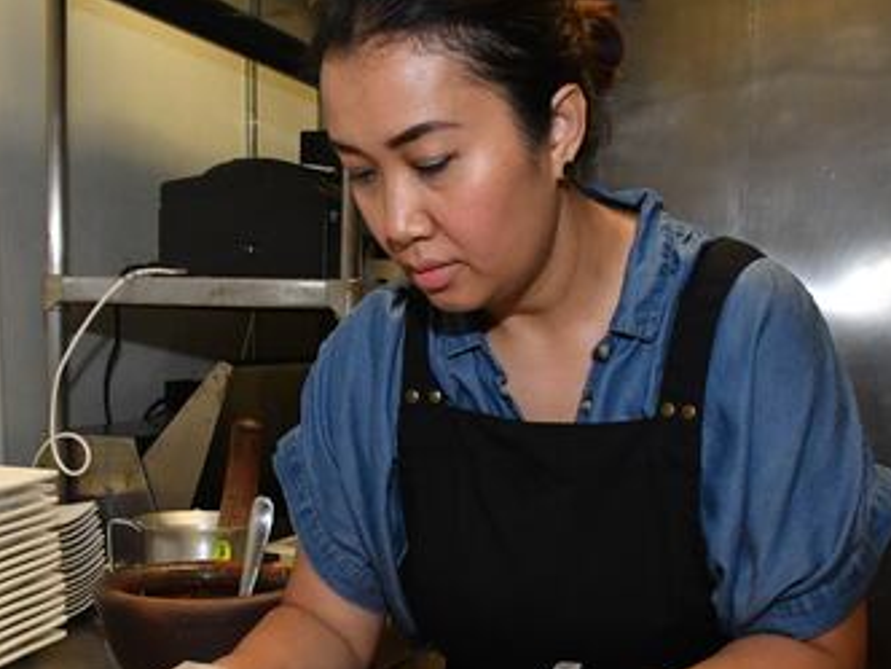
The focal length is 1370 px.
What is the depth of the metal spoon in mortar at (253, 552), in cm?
173.6
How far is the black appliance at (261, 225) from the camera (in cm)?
233.4
